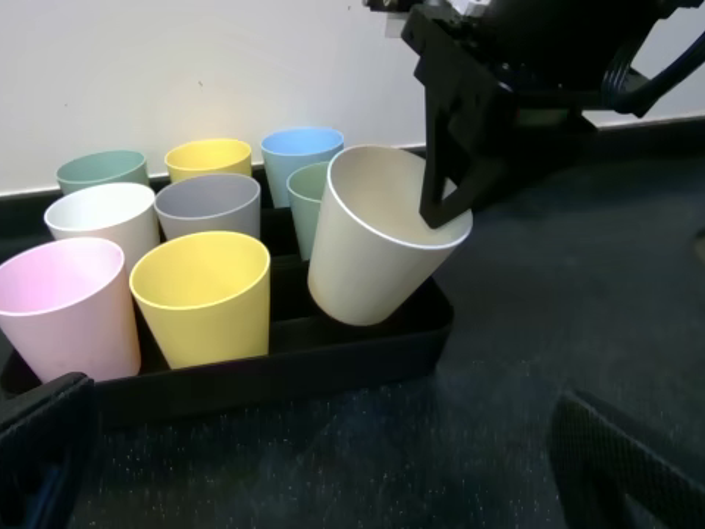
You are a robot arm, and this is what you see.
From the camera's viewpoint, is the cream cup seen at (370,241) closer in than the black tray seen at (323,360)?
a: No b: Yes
b: Yes
